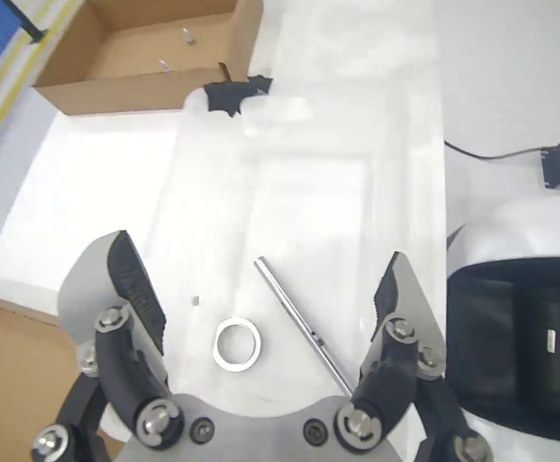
Question: I'd like the distance from the camera to the surface at 288,157. (Unit: inches) Use a full sentence.
Answer: The range from the camera to the surface at 288,157 is 12.7 inches.

Question: How far is the surface at 269,163 to the surface at 7,286, in inches? Use a full sentence.
Answer: The real-world distance between the surface at 269,163 and the surface at 7,286 is approximately 15.4 inches.

Question: I'm wondering how far the surface at 410,303 is from the surface at 466,97. (Unit: inches) Use a full sentence.
Answer: The surface at 466,97 and the surface at 410,303 sit about 55.2 inches from each other.

Question: Estimate how far from the lens the surface at 410,303 is. (Unit: inches) Use a full sentence.
Answer: From where the picture was taken, the surface at 410,303 is about 4.0 inches away.

Question: Tell me the distance from the viewpoint to the surface at 466,97. (Unit: inches) Use a full sentence.
Answer: In camera coordinates, the surface at 466,97 has a depth of 46.2 inches.

Question: What depth does the camera see the surface at 7,286 at, in inches? Use a full sentence.
Answer: The distance between the camera and the surface at 7,286 comes out to 12.1 inches.

